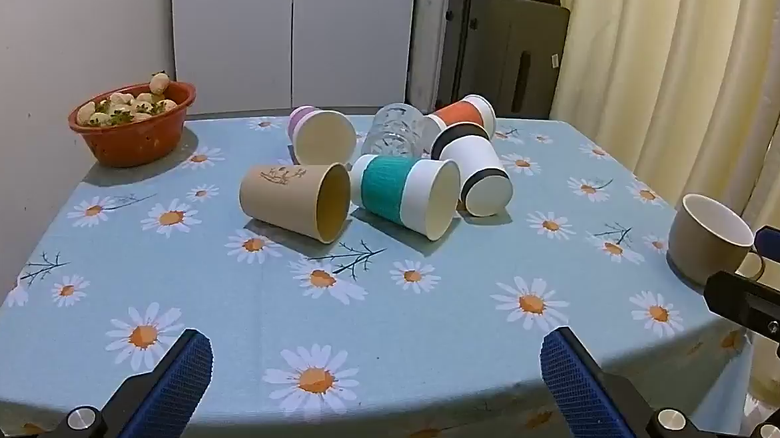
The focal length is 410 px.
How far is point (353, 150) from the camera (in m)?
0.478
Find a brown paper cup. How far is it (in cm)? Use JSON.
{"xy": [305, 198], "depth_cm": 33.3}
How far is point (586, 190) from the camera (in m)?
0.500
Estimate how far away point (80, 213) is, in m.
0.371
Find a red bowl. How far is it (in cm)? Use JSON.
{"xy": [131, 144], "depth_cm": 43.0}
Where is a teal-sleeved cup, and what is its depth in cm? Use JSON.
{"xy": [412, 192], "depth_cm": 35.4}
